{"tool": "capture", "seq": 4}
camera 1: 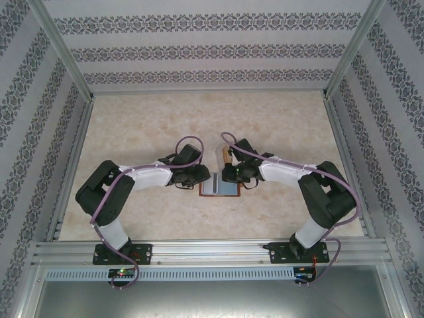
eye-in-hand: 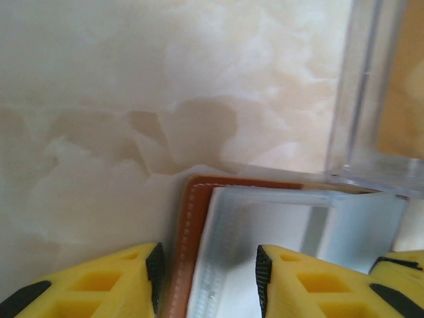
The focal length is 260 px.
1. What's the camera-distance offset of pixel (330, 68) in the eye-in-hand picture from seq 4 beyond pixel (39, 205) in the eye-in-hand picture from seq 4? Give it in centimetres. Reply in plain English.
By about 4.3cm.
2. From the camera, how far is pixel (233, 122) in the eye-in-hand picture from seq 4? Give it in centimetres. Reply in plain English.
I'd say 9.7cm.
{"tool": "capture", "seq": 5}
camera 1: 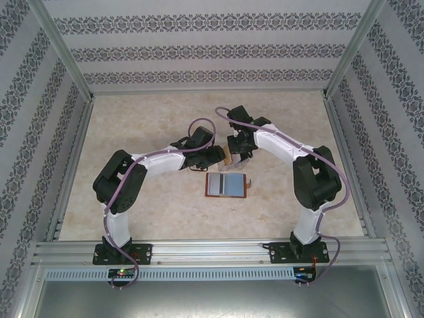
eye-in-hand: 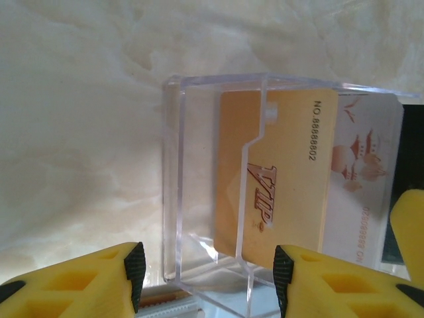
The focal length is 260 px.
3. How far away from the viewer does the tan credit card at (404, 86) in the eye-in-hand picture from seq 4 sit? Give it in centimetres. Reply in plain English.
It's 12.1cm away.
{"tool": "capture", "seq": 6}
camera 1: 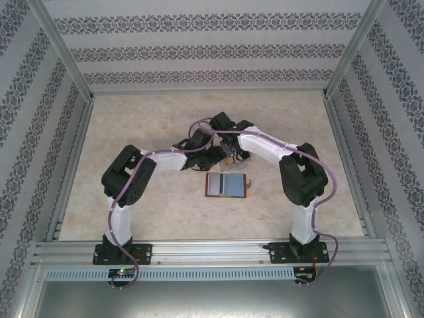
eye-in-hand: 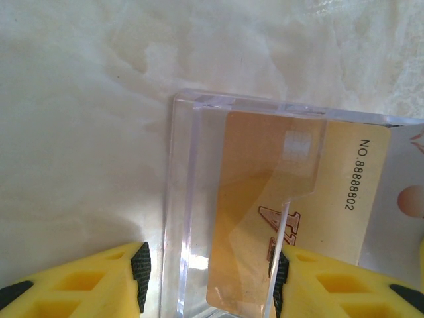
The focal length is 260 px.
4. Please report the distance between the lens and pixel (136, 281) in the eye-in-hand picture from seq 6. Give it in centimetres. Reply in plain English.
It's about 7.9cm away.
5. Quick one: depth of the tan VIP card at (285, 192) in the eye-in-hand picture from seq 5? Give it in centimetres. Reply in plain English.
Its depth is about 11.9cm.
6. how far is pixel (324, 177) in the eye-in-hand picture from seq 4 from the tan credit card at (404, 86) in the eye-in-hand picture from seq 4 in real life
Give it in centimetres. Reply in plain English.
I get 5.6cm.
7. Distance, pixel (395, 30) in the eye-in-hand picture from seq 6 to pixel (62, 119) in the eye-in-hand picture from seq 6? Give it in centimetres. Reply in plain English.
That's roughly 26.2cm.
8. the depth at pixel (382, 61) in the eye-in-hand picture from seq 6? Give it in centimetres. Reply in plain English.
That's 21.0cm.
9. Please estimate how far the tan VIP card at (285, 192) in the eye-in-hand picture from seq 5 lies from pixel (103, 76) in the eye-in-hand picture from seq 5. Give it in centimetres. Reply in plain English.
9.4cm
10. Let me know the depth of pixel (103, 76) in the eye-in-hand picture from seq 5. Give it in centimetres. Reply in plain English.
Somewhere near 10.7cm.
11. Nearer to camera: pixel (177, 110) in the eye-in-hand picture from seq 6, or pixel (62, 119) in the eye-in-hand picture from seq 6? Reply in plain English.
The nearer one is pixel (62, 119) in the eye-in-hand picture from seq 6.
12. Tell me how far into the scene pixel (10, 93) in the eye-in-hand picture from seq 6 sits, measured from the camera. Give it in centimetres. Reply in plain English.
It's about 6.0cm away.
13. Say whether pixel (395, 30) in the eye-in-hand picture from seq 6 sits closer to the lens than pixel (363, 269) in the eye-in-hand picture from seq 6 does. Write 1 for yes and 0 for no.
0
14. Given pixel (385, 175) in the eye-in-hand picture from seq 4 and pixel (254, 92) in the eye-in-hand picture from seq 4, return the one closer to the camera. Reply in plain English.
Pixel (254, 92) in the eye-in-hand picture from seq 4 is nearer.
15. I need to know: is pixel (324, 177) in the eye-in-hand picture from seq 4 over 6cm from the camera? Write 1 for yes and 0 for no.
1
